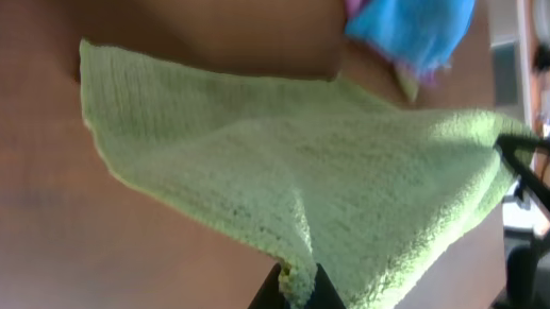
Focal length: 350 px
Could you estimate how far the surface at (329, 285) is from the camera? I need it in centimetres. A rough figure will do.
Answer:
8
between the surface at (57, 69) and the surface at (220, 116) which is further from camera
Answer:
surface at (220, 116)
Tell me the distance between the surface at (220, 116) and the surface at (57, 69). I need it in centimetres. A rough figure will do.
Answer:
13
